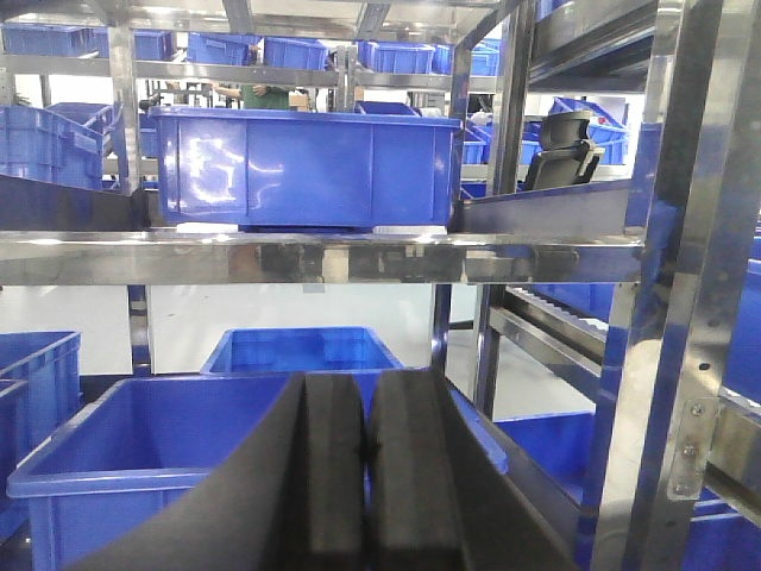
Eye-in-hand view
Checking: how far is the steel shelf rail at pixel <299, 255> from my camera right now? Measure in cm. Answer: 49.5 centimeters.
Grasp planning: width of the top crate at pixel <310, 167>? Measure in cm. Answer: 16.6 centimeters.
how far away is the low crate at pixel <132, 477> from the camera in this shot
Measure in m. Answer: 0.535 meters.
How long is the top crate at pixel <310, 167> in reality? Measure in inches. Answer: 16.8 inches.
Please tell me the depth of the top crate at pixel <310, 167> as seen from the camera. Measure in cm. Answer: 86.9 centimeters.
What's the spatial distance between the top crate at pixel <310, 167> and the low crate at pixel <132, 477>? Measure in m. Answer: 0.490 meters.
